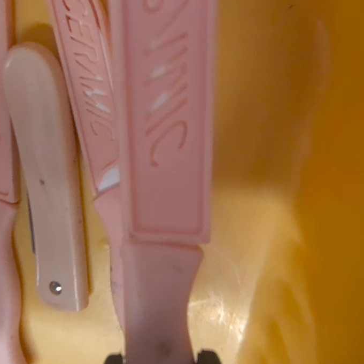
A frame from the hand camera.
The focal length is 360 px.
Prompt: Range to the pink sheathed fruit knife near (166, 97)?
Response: 7.4 cm

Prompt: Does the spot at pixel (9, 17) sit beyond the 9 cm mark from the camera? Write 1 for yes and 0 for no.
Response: 1

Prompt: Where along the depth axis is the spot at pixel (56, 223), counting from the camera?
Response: 14.9 cm

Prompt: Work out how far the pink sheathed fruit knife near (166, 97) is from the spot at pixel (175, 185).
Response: 1.8 cm

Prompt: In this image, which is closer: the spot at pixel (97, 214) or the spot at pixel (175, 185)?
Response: The spot at pixel (175, 185)

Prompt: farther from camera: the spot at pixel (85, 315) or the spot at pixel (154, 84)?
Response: The spot at pixel (85, 315)

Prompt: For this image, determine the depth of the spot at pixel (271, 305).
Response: 14.9 cm

